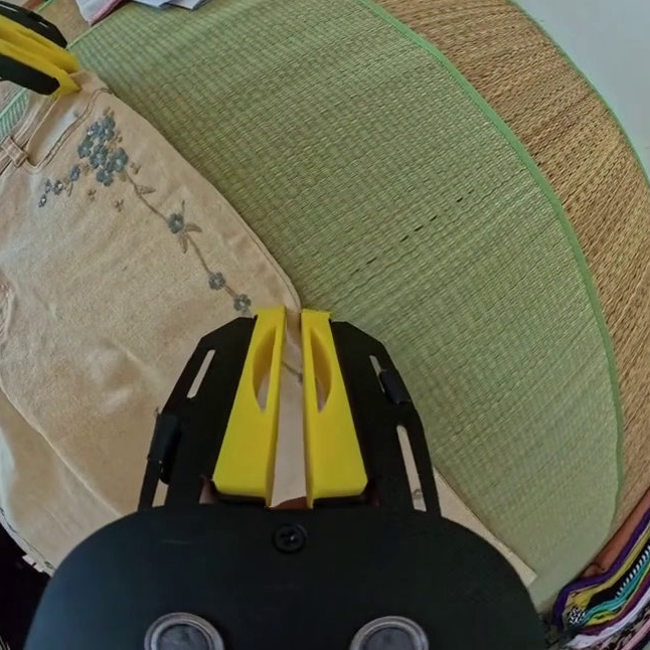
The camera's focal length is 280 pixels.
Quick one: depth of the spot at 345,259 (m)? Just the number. 0.164
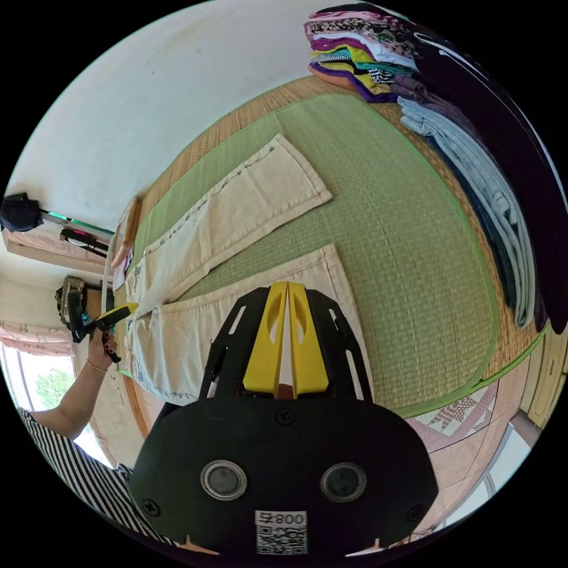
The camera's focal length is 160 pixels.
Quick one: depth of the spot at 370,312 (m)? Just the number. 0.173
